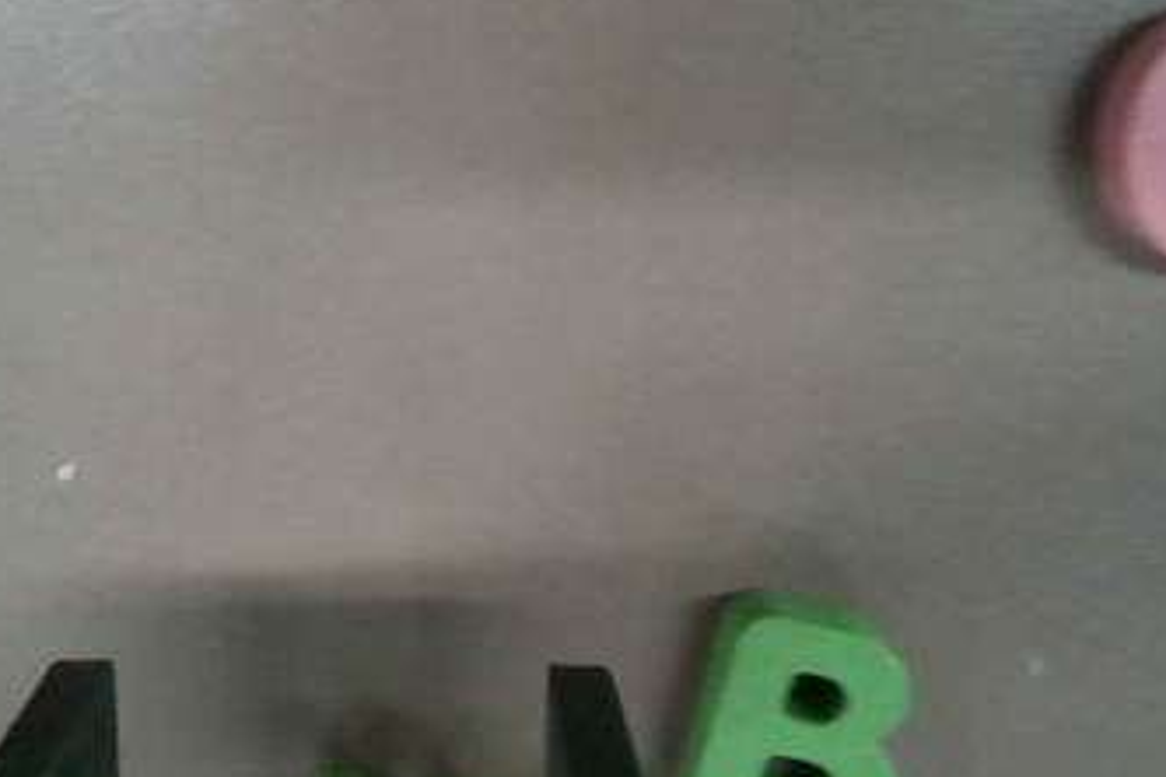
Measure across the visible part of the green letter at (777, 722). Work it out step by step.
Actual size ≈ 2.3 cm
Endpoints: (701, 703), (885, 749)
Size in pixels = √((885 - 701)² + (749 - 703)²) = 190 px
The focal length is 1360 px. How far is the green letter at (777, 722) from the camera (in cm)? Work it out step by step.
Depth = focal length · actual size / size in pixels = 1360 · 2.3 / 190 = 16.5 cm
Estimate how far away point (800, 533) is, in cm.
17.1
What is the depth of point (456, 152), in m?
0.164
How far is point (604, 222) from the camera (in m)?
0.165
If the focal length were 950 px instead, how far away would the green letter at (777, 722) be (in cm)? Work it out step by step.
Depth = focal length · actual size / size in pixels = 950 · 2.3 / 190 = 11.5 cm
